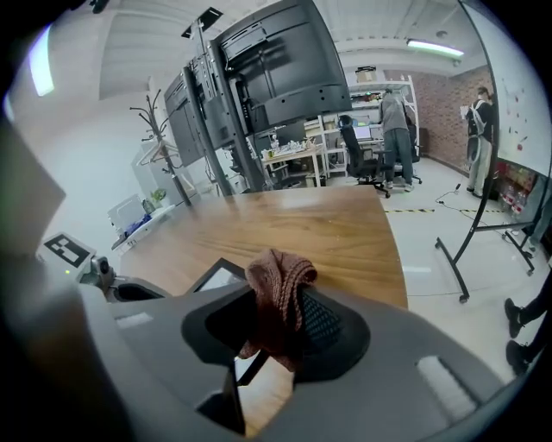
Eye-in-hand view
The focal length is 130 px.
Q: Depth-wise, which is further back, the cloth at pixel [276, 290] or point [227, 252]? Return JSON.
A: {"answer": "point [227, 252]"}
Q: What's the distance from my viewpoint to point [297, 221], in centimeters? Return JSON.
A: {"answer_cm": 28.5}
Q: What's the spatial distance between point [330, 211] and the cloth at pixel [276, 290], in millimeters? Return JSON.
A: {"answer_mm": 243}
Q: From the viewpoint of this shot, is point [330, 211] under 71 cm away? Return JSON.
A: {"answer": true}
